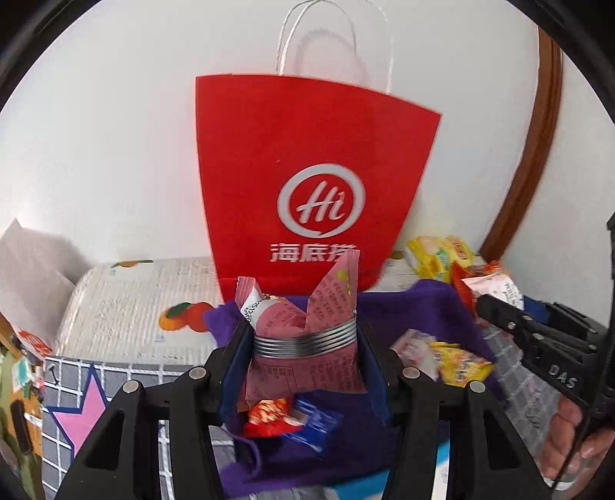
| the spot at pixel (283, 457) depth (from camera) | 0.171 metres. |
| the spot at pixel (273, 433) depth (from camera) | 0.168 metres. |
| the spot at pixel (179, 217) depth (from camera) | 0.312 metres. |
